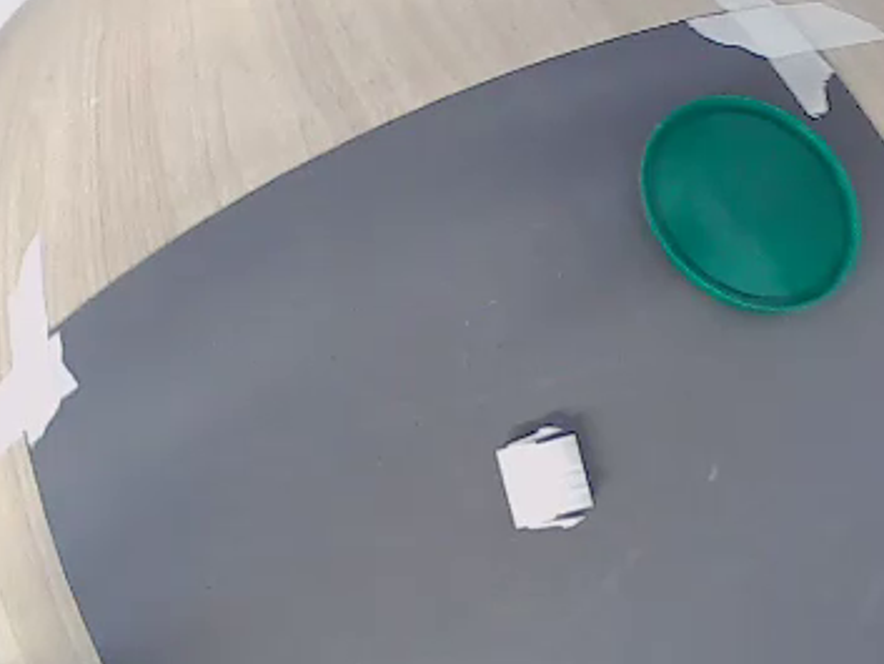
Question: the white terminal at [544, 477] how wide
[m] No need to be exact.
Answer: I'd put it at 0.03 m.

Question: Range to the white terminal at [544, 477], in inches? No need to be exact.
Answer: Around 8 in.

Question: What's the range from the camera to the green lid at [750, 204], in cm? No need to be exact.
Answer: That's 24 cm.

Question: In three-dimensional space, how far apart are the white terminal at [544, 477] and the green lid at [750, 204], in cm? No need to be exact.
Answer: Somewhere around 12 cm.

